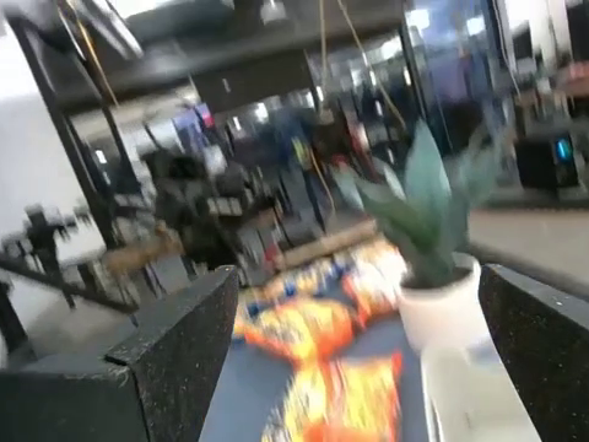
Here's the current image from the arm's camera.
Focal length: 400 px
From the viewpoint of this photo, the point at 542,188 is 3.07 metres away.
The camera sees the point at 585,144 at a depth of 3.19 metres.
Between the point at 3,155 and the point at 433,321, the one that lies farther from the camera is the point at 3,155.
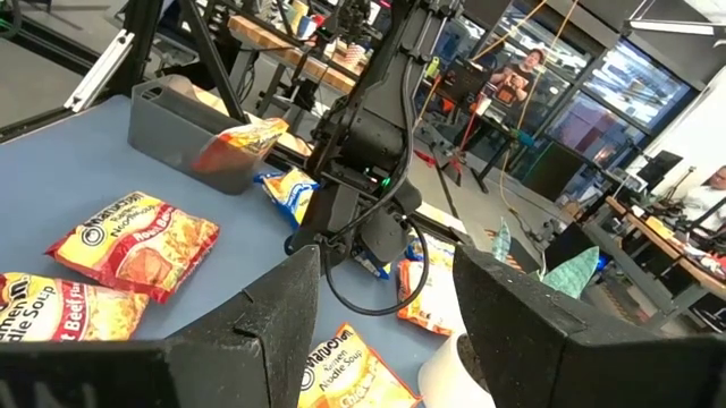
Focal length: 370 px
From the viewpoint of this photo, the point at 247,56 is 1.55 metres away.
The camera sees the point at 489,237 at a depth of 3.18 metres.
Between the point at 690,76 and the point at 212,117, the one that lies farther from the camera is the point at 690,76.
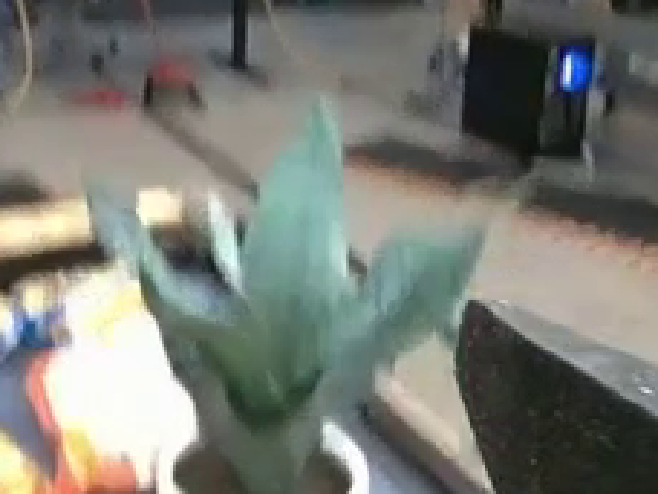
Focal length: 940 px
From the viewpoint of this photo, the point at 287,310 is 0.45 metres away.
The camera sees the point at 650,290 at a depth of 2.72 metres.
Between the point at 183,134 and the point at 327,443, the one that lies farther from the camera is the point at 183,134.
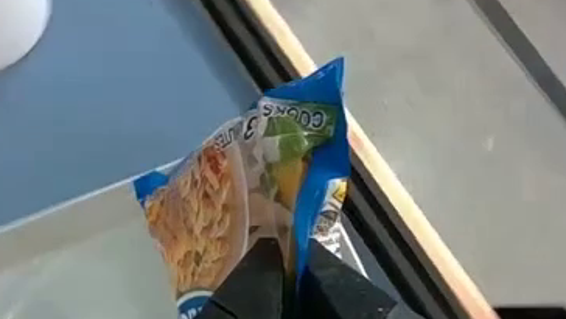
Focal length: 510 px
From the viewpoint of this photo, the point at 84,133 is 0.29 metres away.
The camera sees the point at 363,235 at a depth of 0.31 metres.
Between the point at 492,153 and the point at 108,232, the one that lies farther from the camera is the point at 492,153.
